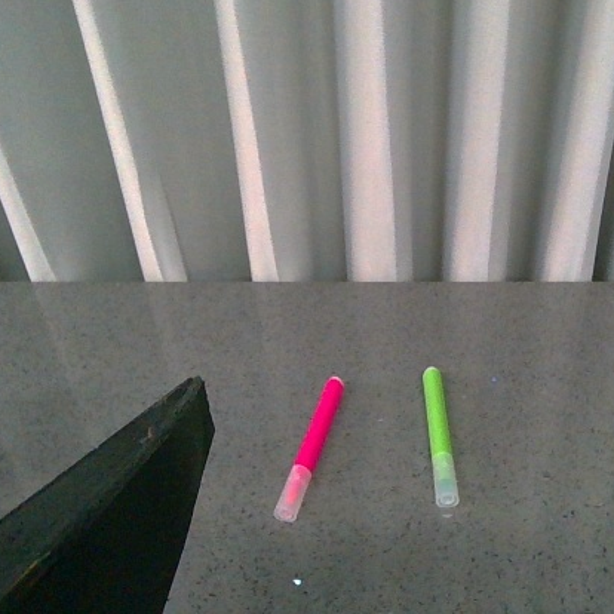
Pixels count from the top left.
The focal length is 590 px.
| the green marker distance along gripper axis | 9.2 inches |
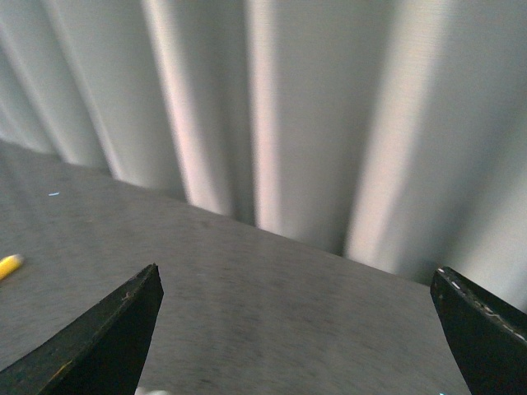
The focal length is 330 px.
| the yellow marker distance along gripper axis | 8.9 inches |
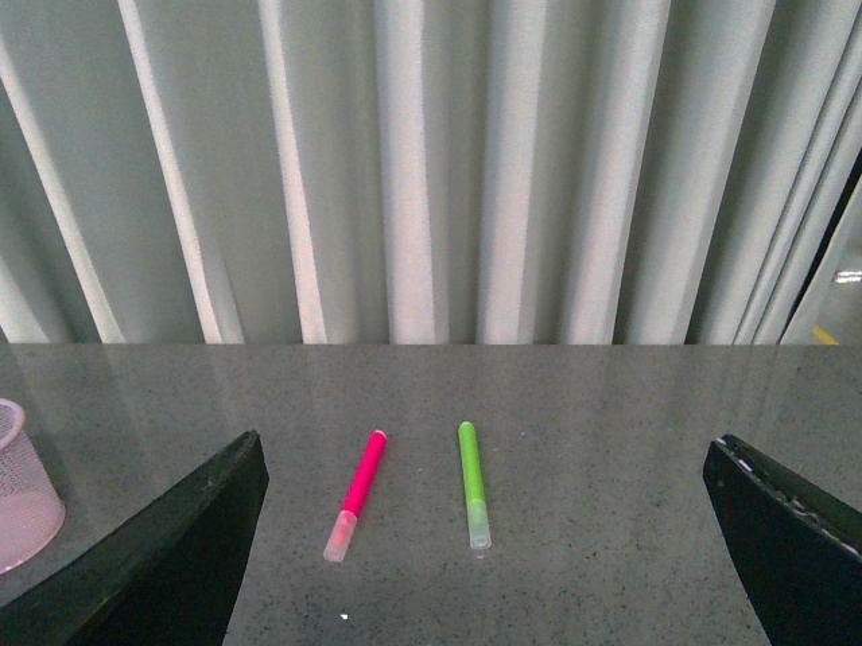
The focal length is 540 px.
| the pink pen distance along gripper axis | 8.0 inches |
